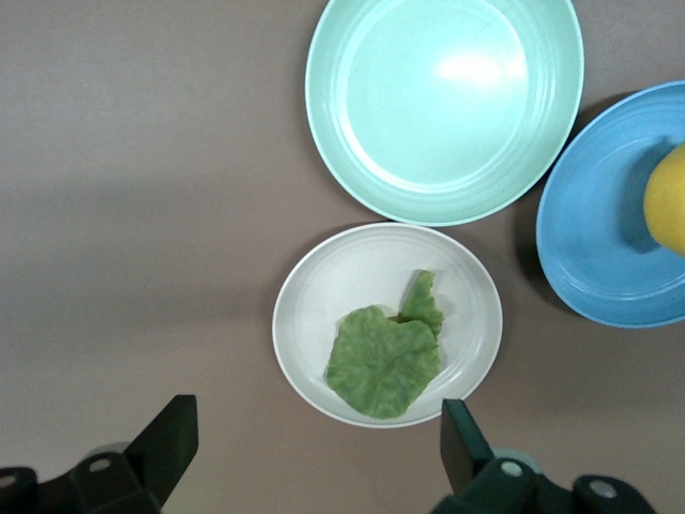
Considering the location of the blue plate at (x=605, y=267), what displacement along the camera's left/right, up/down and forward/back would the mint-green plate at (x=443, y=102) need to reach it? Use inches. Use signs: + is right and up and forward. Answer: 5.9, -5.0, 1.6
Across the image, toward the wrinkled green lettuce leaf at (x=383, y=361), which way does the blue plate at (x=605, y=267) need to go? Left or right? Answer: left
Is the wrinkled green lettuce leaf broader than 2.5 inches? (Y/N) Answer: Y
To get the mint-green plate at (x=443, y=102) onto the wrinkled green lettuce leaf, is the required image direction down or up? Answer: down
